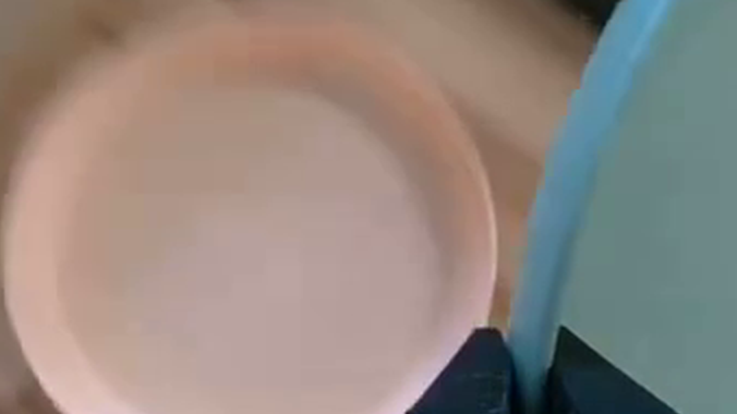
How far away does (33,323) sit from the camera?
0.914 feet

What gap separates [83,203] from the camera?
0.30 metres

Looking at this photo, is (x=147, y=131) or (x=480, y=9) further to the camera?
(x=480, y=9)

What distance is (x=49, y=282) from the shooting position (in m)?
0.29

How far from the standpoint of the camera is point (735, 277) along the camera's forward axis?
4.79 inches

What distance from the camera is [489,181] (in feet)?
1.05

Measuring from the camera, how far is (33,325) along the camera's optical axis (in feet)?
0.91

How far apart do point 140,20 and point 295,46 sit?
2.54 inches

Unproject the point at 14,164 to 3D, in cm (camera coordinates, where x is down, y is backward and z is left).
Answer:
(-1.7, -30.1, 14.0)

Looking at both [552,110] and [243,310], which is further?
[552,110]

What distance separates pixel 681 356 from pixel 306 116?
222mm

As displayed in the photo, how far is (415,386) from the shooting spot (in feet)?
0.99

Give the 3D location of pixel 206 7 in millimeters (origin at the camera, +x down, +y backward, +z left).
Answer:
(-85, -318, 68)

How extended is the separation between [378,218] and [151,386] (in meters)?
0.12

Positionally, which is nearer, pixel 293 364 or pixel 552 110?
pixel 293 364

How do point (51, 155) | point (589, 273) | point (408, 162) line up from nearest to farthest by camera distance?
point (589, 273) → point (51, 155) → point (408, 162)

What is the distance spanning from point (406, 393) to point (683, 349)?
0.19 metres

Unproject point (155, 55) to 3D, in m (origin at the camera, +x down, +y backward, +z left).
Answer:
(-0.063, -0.312, 0.088)

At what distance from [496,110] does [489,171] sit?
0.03m

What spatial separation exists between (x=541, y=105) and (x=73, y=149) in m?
0.20

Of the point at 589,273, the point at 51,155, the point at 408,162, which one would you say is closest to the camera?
the point at 589,273

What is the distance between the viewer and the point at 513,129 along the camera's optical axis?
1.065 feet

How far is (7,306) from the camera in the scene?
10.75 inches
